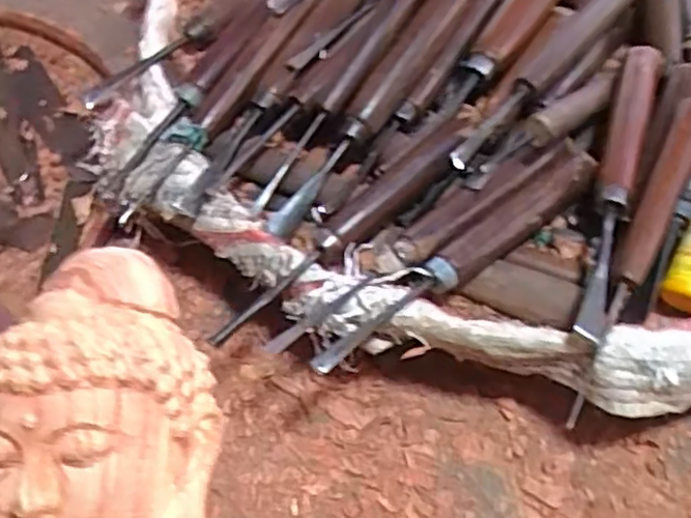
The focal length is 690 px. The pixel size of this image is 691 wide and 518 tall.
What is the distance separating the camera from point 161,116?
394 mm

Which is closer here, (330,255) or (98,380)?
(98,380)

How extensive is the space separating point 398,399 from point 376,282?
0.079m

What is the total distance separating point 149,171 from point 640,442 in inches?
11.56

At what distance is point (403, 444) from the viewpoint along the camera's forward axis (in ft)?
1.162

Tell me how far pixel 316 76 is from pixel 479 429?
0.208m

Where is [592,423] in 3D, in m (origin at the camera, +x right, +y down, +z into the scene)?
(0.127, 0.084, 0.349)

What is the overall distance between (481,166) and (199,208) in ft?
0.483

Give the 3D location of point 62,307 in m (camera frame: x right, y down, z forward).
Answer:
(-0.079, 0.013, 0.194)

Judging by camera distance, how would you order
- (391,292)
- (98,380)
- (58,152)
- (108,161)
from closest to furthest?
(98,380), (391,292), (108,161), (58,152)

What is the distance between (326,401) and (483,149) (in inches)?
6.12

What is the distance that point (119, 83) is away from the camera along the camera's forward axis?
16.93 inches

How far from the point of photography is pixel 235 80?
0.384m

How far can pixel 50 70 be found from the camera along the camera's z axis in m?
0.520

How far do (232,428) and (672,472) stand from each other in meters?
0.225

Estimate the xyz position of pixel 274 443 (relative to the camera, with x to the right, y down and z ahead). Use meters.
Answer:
(-0.037, 0.097, 0.360)

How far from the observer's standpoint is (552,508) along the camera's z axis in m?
0.331

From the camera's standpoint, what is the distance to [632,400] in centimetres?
29.9

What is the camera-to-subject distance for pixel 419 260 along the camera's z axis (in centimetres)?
32.4

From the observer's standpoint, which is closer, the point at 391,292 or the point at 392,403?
the point at 391,292

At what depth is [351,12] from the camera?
0.398m

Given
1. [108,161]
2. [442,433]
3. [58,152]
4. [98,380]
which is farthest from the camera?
[58,152]

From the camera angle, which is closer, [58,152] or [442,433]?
[442,433]
